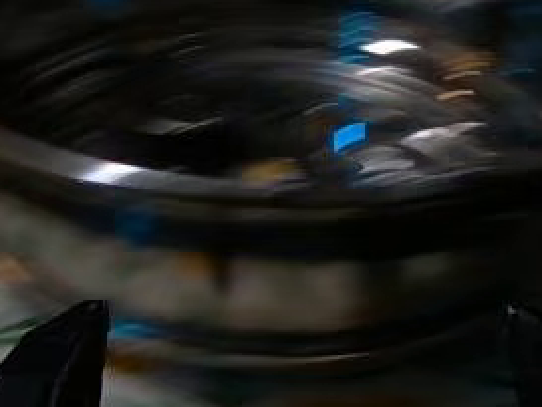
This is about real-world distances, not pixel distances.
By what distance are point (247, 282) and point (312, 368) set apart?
25 millimetres

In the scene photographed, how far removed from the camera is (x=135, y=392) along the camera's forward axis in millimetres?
147

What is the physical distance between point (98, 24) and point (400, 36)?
0.085 m

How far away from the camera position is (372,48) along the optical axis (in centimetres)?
23.0

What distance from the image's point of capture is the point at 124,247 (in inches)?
5.45

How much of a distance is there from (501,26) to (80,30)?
0.369 feet

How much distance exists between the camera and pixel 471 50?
0.216 m

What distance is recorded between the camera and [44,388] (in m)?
0.082

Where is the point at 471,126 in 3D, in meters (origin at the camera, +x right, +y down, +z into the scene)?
(0.051, -0.020, 0.208)

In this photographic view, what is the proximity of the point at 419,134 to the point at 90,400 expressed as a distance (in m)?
0.137

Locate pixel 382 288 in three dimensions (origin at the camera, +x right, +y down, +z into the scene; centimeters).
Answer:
(1.9, 1.5, 14.2)

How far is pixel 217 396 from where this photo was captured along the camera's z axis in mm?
147

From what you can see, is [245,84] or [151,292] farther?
[245,84]

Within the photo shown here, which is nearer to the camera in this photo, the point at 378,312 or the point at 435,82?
the point at 378,312

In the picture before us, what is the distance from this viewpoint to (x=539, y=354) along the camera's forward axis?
0.328 feet

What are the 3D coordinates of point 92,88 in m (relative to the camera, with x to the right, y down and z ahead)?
(-0.050, -0.032, 0.221)

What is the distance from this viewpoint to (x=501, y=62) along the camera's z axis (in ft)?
0.684

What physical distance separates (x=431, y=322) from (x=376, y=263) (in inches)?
0.98

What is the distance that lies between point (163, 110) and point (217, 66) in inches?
0.87

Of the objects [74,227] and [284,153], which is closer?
[74,227]

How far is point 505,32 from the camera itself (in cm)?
20.9
